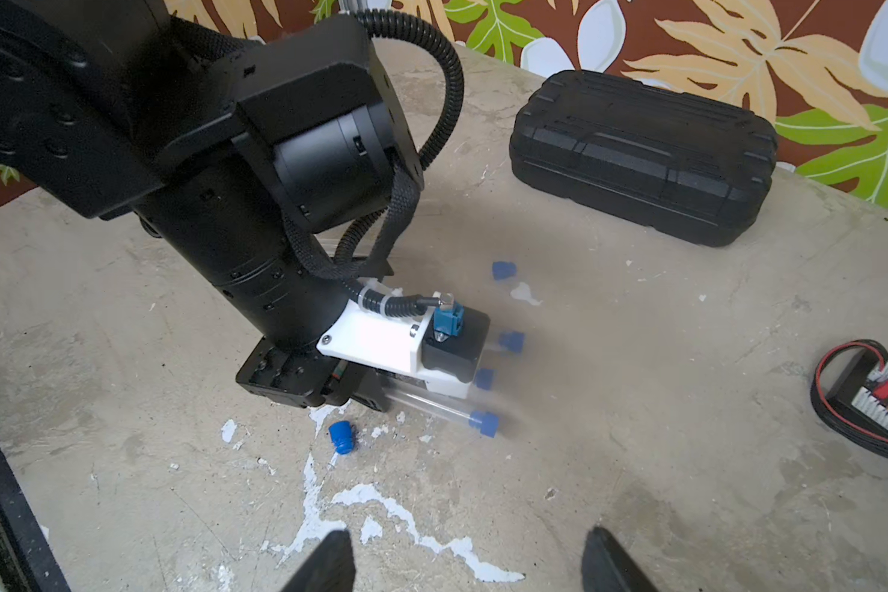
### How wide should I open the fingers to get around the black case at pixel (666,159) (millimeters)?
About 140 mm.

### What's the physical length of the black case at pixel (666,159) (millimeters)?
About 241 mm.

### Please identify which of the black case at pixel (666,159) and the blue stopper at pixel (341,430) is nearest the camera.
The blue stopper.

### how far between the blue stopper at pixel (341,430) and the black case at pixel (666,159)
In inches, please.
About 14.3 in.

